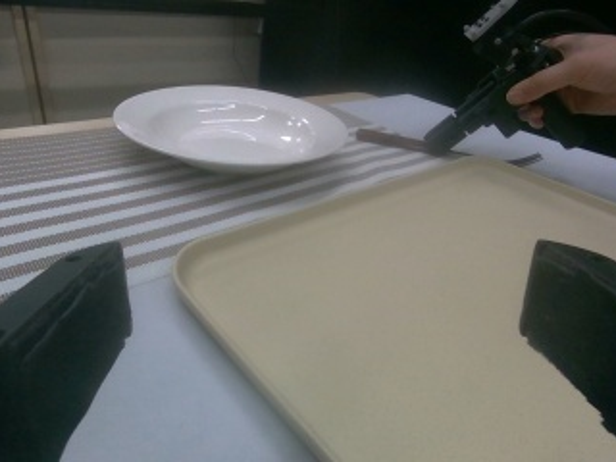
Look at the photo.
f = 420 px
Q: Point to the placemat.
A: (49,193)
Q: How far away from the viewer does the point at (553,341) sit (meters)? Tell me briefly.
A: It's about 0.086 meters away.
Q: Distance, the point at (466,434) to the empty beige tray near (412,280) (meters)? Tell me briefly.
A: About 0.103 meters apart.
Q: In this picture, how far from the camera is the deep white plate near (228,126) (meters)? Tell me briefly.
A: 0.441 meters, roughly.
